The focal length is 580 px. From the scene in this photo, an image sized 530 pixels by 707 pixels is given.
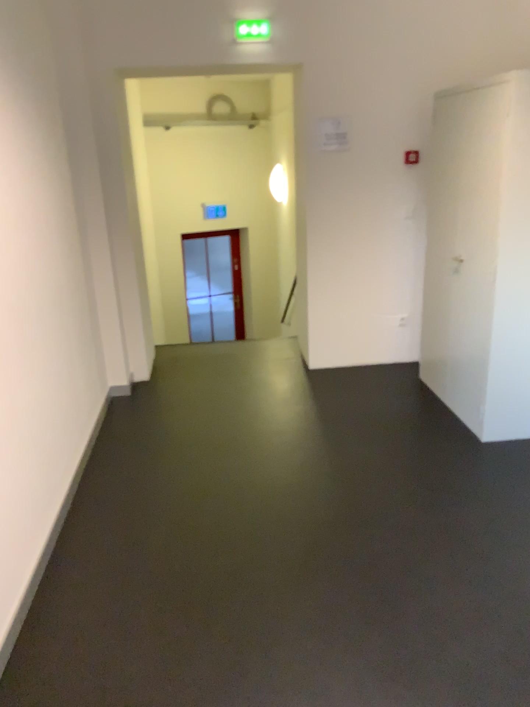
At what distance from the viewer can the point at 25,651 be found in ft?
6.45

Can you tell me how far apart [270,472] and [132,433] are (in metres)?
0.97

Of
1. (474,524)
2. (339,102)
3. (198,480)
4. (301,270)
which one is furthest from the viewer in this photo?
(301,270)

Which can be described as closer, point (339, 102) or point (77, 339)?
point (77, 339)

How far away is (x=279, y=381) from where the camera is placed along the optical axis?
4.27 metres

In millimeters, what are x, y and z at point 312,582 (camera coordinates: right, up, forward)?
(186, -915, 2229)

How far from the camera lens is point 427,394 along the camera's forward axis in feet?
12.7

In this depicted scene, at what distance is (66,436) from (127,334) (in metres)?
1.38

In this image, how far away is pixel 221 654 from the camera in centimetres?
192

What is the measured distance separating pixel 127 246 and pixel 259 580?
267cm

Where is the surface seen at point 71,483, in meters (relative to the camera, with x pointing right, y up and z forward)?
(-0.95, -0.68, 2.86)

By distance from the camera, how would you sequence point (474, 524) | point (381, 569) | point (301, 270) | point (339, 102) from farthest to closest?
1. point (301, 270)
2. point (339, 102)
3. point (474, 524)
4. point (381, 569)

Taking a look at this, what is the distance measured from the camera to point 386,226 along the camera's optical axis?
13.7 feet

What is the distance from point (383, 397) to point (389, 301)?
2.80 ft

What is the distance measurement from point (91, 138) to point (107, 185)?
0.31 meters

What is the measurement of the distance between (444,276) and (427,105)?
4.10 ft

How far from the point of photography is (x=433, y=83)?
3889mm

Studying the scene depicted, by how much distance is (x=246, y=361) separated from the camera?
4746mm

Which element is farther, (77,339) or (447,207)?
(447,207)

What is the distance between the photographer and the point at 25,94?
8.32ft

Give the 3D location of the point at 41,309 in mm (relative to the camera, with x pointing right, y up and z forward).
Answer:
(-1000, 164, 2594)

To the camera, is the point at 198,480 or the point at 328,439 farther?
the point at 328,439

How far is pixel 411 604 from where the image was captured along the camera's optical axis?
6.89 ft
